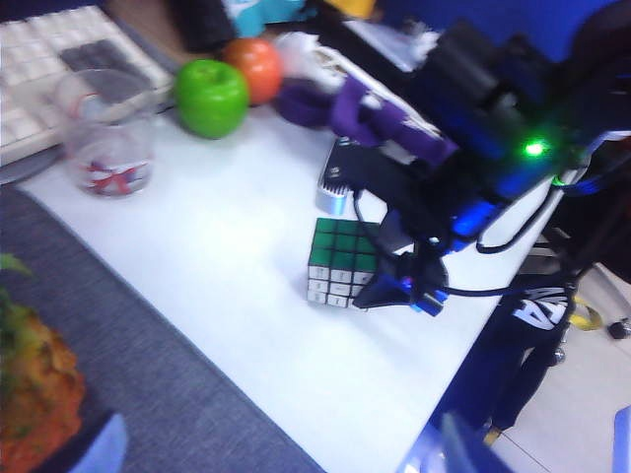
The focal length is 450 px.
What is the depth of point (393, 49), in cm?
64.9
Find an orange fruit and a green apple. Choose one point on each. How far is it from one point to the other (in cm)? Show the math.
Orange fruit: pixel (258, 68), depth ~ 52.3 cm
Green apple: pixel (210, 97), depth ~ 46.4 cm
Difference in the image plane ~ 6.6 cm
Depth difference = 52.3 - 46.4 = 5.9 cm
Straight-line distance = sqrt(difference in the image plane**2 + depth difference**2) = sqrt(6.6**2 + 5.9**2) = 8.9 cm
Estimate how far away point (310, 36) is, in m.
0.545
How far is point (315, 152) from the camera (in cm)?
55.5
